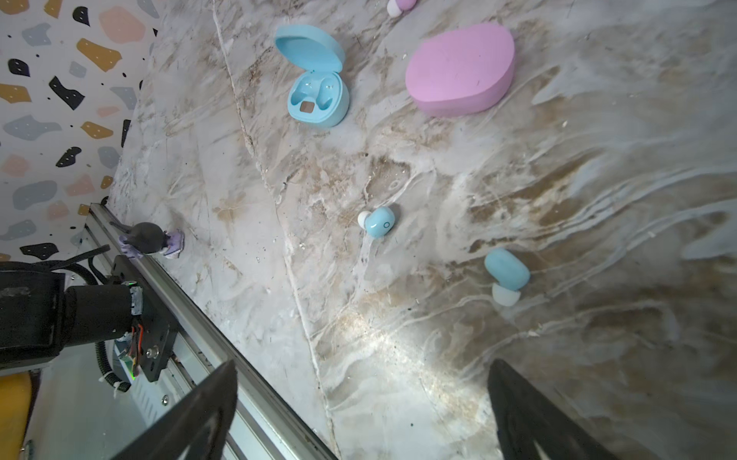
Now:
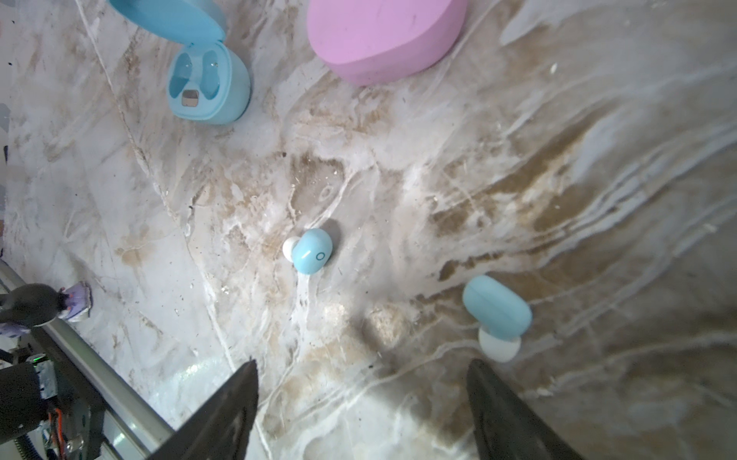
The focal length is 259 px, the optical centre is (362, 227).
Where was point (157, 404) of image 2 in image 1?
[227, 329]
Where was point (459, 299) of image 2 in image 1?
[482, 265]
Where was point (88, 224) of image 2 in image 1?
[192, 187]
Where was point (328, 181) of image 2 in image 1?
[397, 177]
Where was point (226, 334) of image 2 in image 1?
[297, 278]
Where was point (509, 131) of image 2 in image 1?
[531, 159]
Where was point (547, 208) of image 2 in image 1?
[549, 211]
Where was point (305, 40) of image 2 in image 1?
[397, 81]
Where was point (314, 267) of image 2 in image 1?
[380, 232]
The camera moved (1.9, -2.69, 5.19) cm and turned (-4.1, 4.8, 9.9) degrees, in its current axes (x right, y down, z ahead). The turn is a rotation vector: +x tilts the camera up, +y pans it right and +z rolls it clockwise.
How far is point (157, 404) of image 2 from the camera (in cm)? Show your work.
Match in image 1: (227, 329)
Lens distortion: small, but non-square pixels can throw off triangulation
Estimated depth ~ 19.5 cm
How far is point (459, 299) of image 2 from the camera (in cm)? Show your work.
Match in image 1: (482, 265)
Lens distortion: small
Without the rotation = (482, 265) rotated by (4.1, -4.8, -9.9) degrees = (459, 227)
Shift in y = 227 - 299 = -72 px
Pixels from centre = 227 - 227 = 0 px
Depth = (focal length * move down - pixels from centre * move ahead) / shift = (259 * (-2.69) - 0 * 5.19) / (-72) = (-696.71 - 0) / (-72) = -696.71 / (-72) = 9.7 cm
